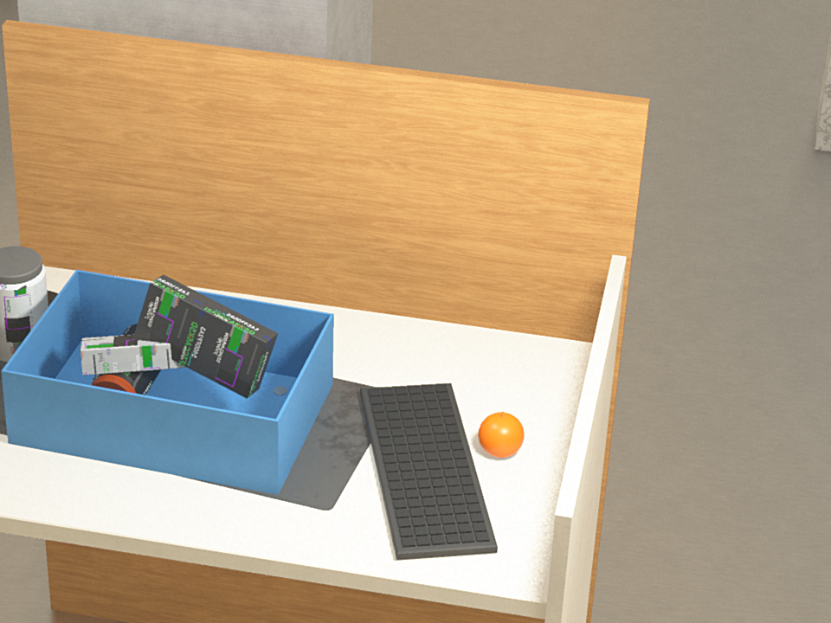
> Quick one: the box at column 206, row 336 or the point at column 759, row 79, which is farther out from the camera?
the point at column 759, row 79
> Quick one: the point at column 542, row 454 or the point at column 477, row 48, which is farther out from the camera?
the point at column 477, row 48
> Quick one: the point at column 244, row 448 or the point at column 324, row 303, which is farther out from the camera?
the point at column 324, row 303
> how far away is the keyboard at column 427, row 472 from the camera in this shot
about 269 cm
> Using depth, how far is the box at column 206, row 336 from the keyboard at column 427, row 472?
about 35 cm
